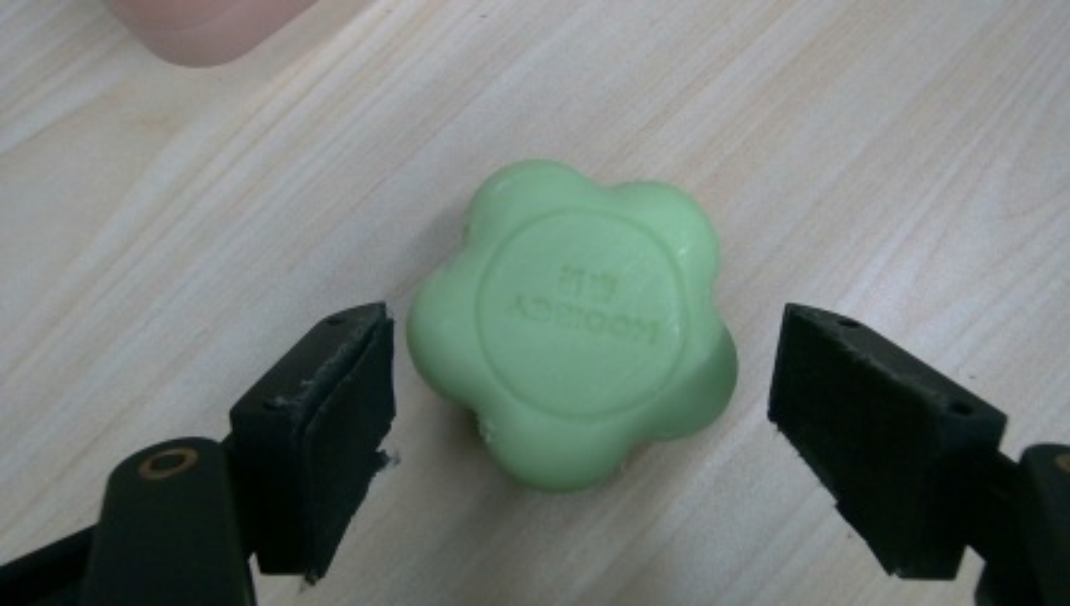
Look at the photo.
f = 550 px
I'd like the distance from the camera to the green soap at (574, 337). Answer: 3.9 inches
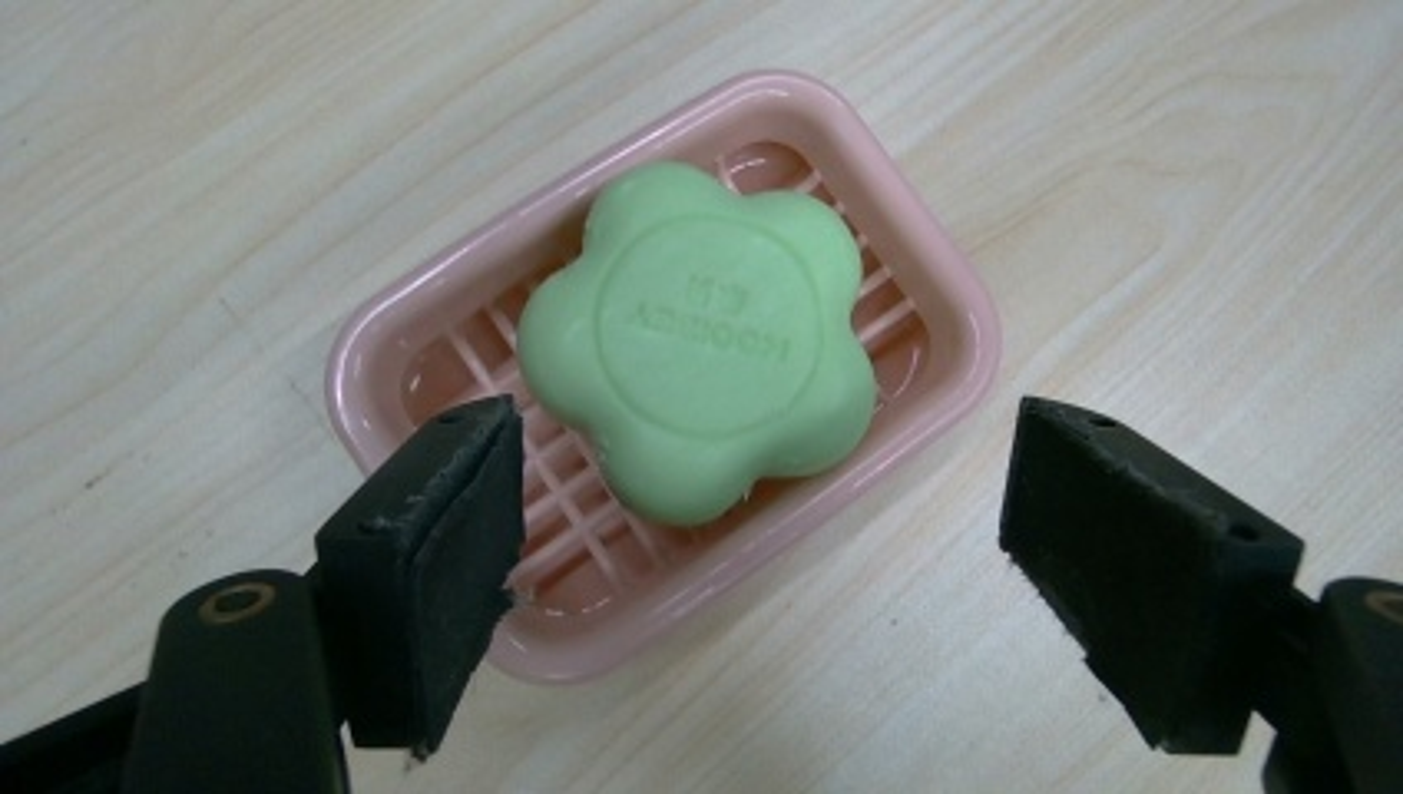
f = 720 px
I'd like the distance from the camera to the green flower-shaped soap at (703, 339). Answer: 4.8 inches
